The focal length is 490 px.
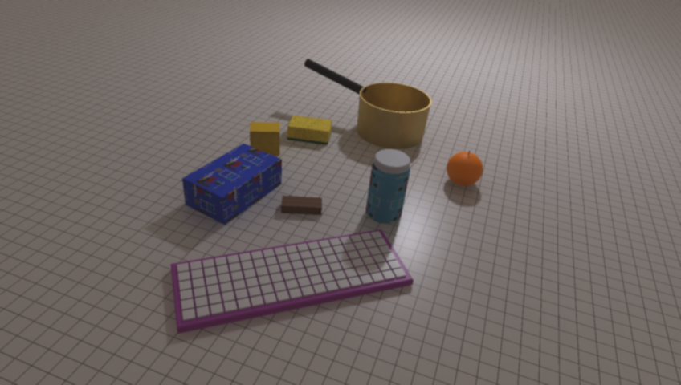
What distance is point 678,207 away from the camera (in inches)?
40.50

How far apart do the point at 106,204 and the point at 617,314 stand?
0.883m

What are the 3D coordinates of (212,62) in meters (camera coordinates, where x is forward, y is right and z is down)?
(1.474, -0.389, -0.394)

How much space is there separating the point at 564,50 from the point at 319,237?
1512 mm

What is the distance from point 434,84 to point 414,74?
0.084 m

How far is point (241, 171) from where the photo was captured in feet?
2.933

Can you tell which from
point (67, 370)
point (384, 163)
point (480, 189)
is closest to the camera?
point (67, 370)

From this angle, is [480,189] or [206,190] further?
[480,189]

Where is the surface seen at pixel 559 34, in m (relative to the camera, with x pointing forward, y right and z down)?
(2.063, 0.931, -0.675)

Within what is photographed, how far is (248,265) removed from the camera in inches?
29.84

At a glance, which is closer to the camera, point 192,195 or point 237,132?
point 192,195

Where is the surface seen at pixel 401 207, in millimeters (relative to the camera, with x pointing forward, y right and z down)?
(887, 111, 27)

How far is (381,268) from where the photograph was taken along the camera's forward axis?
2.549 ft

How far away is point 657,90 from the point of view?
1601 millimetres

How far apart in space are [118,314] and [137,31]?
1.261 m

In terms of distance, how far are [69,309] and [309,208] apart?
41.0cm

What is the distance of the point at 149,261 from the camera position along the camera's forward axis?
2.529 feet

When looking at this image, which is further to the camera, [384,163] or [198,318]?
[384,163]

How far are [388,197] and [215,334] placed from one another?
1.215ft

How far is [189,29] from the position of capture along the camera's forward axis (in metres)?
1.713

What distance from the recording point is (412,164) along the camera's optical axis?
1075mm

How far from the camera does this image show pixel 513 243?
0.883 meters

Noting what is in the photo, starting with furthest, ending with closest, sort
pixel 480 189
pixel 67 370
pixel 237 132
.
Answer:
pixel 237 132, pixel 480 189, pixel 67 370
